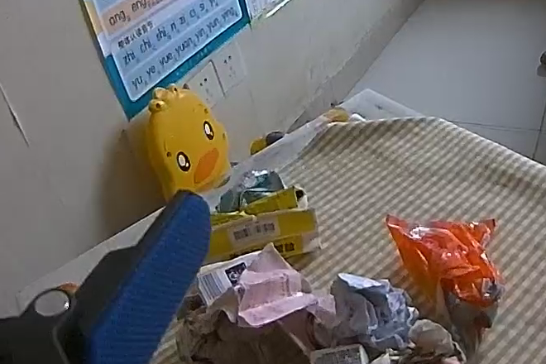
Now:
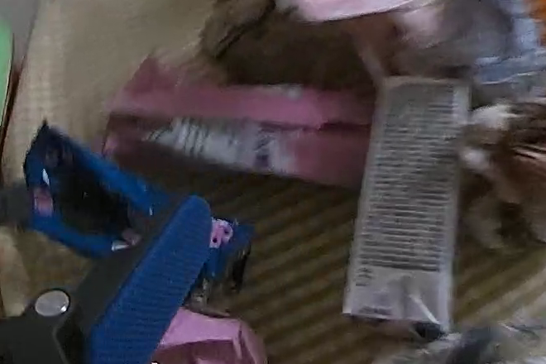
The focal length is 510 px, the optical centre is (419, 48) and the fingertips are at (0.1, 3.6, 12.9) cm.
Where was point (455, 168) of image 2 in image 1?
out of view
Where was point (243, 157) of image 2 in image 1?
out of view
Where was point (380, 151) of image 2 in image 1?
out of view
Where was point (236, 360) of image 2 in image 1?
out of view
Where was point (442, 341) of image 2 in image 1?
out of view
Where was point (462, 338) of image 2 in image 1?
out of view
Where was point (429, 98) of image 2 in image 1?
[342, 360]
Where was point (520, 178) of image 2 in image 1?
out of view
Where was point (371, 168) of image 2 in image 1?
out of view
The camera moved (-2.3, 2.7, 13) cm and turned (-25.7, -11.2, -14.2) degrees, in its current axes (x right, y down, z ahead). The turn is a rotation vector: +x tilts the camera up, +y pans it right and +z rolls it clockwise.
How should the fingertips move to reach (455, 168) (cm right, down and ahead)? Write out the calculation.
Match in image 1: out of view, so can't triangulate
Depth: about 20.4 cm
Right of the camera = (x - centre x) * depth / focal length = (455 - 419) * 20.4 / 510 = 1.4 cm
Down from the camera = (y - centre y) * depth / focal length = (168 - 48) * 20.4 / 510 = 4.8 cm
Offset = (right, down, depth) - fingertips = (1.4, 4.8, 20.4) - (0.1, 3.6, 12.9) = (1.3, 1.2, 7.5) cm
Between the fingers? no
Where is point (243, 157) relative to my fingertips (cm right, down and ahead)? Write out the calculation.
Match in image 1: out of view, so can't triangulate
Depth: about 22.4 cm
Right of the camera: about -8.2 cm
Down from the camera: about 5.1 cm
Offset = (right, down, depth) - fingertips = (-8.2, 5.1, 22.4) - (0.1, 3.6, 12.9) = (-8.3, 1.5, 9.5) cm
Between the fingers? no
